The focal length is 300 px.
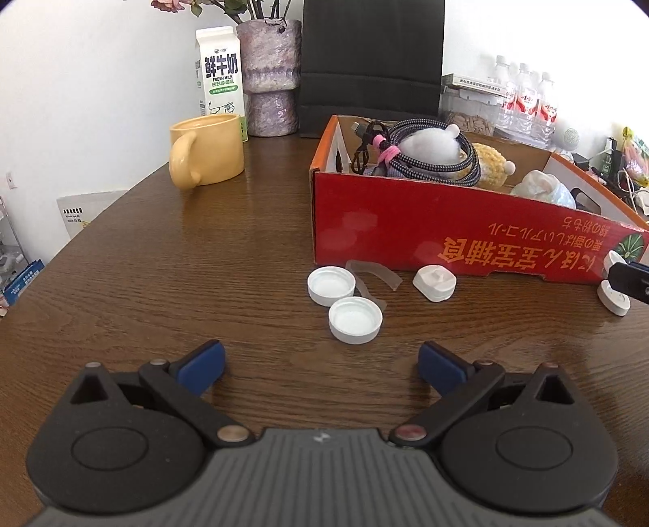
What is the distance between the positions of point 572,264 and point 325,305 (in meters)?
0.21

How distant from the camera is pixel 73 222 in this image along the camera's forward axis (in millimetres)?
846

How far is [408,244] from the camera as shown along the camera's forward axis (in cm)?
19.6

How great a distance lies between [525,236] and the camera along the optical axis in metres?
0.18

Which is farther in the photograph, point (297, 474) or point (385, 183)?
point (385, 183)

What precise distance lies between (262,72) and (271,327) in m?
0.48

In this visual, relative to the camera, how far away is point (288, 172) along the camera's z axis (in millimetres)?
375

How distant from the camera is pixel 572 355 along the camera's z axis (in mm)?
146

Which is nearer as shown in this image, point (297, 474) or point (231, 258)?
point (297, 474)

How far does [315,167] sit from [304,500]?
0.557 feet

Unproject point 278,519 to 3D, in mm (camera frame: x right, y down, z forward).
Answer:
(-7, 39, 36)

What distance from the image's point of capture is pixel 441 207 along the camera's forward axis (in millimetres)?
174

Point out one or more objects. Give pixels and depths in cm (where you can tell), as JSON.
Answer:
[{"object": "white plug", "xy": [435, 283], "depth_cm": 19.0}, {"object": "clear plastic strip", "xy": [381, 269]}, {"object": "milk carton", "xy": [219, 71], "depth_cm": 41.7}, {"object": "yellow mug", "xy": [209, 156], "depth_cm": 32.7}, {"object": "white round disc", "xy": [615, 299]}]

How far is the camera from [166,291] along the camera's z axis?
196 millimetres

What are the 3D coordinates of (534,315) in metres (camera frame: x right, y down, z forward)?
(0.151, 0.032, 0.176)

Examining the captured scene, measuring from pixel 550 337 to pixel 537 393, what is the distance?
0.13 m

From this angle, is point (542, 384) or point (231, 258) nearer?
point (542, 384)

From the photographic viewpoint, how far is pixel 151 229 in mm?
267
